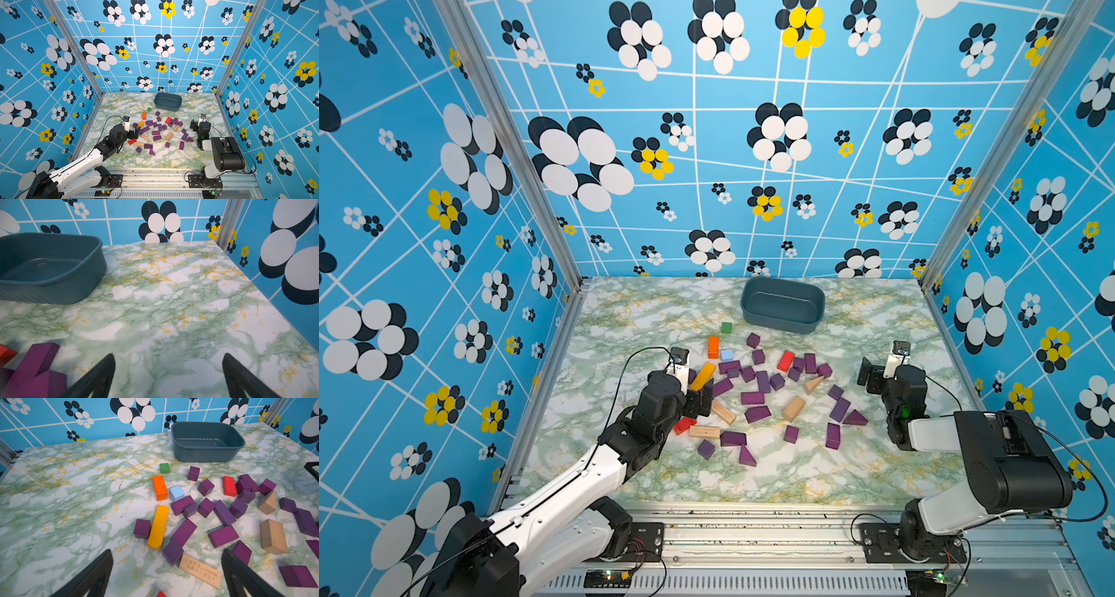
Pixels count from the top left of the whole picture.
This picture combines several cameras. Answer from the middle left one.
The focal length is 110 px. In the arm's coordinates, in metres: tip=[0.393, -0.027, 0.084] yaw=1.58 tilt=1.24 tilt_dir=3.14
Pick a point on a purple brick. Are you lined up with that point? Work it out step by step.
Purple brick: at (39, 358)
Where the gripper would land if lowered straight down: (164, 378)
Gap right in the picture ≈ -0.163 m
Gap up in the picture ≈ 0.014 m
Picture right, in the arm's axes = (cos(yaw), sin(yaw)) = (cos(1.58), sin(1.58)) = (-0.009, 1.000)
Picture up, in the arm's axes = (-sin(yaw), cos(yaw)) = (-1.000, -0.009)
Move = gap right · picture right + gap up · picture up = -0.163 · (-0.009, 1.000) + 0.014 · (-1.000, -0.009) = (-0.013, -0.163) m
New position = tip + move = (0.393, -0.027) + (-0.013, -0.163) = (0.380, -0.190) m
Distance to move = √((-0.013)² + (-0.163)²) = 0.164 m
Lined up (within 0.02 m)? 0.164 ≥ 0.02, so no
